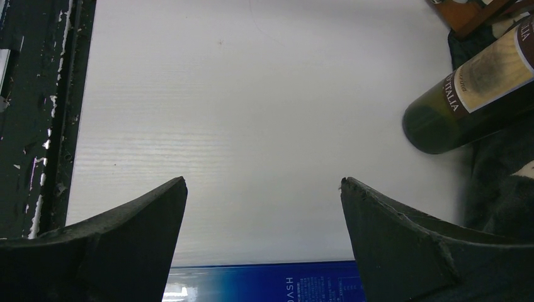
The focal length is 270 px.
<question>If someone wants to set a spoon beside the bottle @ (481, 100) on the side opposite the gripper, which side, left or right, in the camera's view should they use?</question>
<answer>Right</answer>
<question>Of right or left, which half of the picture contains the bottle @ (481, 100)?</question>
<answer>Right</answer>
